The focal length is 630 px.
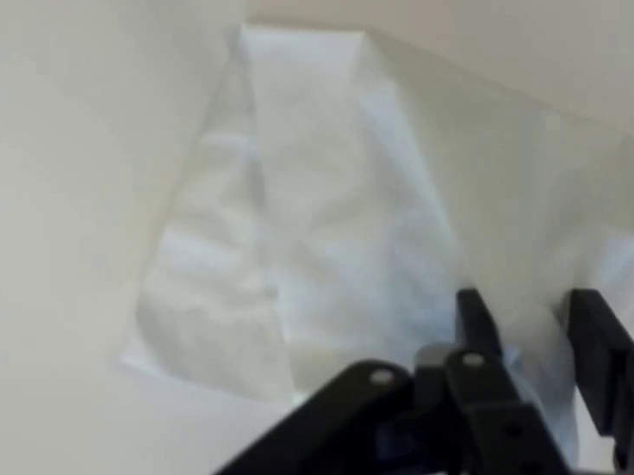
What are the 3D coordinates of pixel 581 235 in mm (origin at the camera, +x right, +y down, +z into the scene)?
(73, -1, 167)

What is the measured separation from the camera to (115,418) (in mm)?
184

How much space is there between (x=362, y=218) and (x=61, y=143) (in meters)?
0.081

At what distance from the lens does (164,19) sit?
0.178m

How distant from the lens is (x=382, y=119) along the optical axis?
167 mm

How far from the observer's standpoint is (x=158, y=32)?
0.586 feet

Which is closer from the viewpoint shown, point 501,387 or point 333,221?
point 501,387

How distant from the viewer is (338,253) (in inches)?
6.76

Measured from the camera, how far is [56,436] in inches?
7.23

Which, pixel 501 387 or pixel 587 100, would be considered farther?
pixel 587 100

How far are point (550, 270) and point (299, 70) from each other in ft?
0.284

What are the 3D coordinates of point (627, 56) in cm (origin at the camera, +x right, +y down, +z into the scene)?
(9.3, -5.5, 18.1)

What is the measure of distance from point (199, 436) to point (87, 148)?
85 millimetres

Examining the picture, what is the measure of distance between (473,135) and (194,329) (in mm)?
93

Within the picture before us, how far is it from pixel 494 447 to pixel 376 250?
8.6 cm

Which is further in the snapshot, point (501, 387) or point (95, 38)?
point (95, 38)

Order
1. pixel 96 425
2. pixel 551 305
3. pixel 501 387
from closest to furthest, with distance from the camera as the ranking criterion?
pixel 501 387 < pixel 551 305 < pixel 96 425

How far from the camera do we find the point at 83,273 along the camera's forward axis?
18.1cm

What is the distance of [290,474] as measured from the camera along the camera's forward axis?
3.70 inches

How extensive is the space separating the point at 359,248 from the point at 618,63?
0.317 feet

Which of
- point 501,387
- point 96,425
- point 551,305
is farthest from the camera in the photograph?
point 96,425

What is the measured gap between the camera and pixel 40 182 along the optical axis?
180 mm

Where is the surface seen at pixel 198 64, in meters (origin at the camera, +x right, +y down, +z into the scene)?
(-0.031, -0.046, 0.179)
